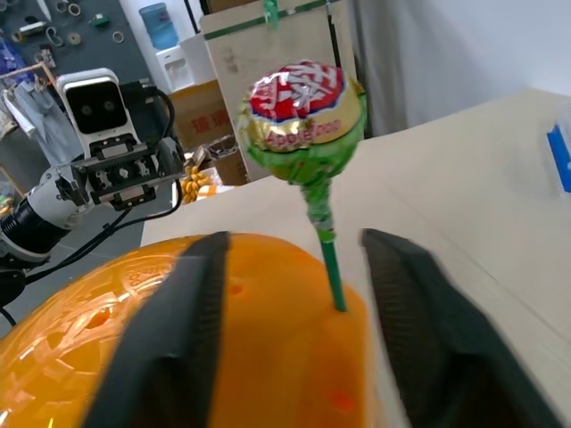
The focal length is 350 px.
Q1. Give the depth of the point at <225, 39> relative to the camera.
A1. 95.4 cm.

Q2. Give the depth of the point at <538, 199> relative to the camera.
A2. 42.4 cm.

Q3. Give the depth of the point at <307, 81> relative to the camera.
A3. 10.2 cm.

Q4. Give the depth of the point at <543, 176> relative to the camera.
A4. 45.7 cm.

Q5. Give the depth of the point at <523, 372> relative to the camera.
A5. 6.2 cm.

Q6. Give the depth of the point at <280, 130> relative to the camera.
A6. 9.9 cm.

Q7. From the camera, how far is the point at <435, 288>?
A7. 7.0 cm.

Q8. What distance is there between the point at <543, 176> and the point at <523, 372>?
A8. 50.3 cm.

